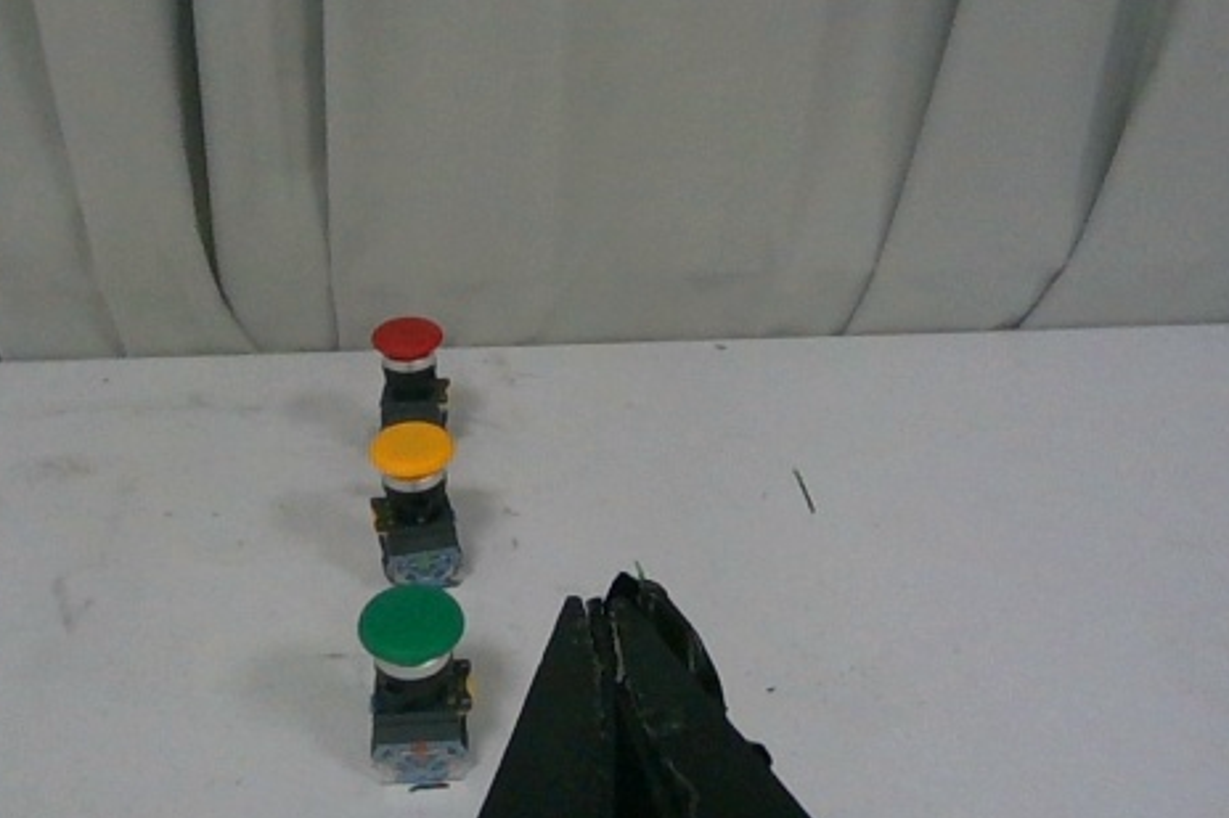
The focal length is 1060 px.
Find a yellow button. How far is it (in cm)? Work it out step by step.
Position in the image: (411, 448)
Edges: (372, 451), (451, 451)
Size in the image = 451 - 372 = 79 px
Physical size: about 3.5 cm
Distance = focal length * physical size / size in the image = 1060 * 3.5 / 79 = 47.0 cm
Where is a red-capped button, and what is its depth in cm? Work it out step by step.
Position in the image: (406, 340)
Edges: (372, 338), (441, 338)
Size in the image = 441 - 372 = 69 px
Physical size: about 3.6 cm
Distance = focal length * physical size / size in the image = 1060 * 3.6 / 69 = 55.3 cm
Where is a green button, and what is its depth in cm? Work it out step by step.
Position in the image: (411, 626)
Edges: (358, 627), (462, 627)
Size in the image = 462 - 358 = 104 px
Physical size: about 3.7 cm
Distance = focal length * physical size / size in the image = 1060 * 3.7 / 104 = 37.7 cm
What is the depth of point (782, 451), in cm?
58.3
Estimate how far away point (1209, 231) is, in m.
0.632
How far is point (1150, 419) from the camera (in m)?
0.600
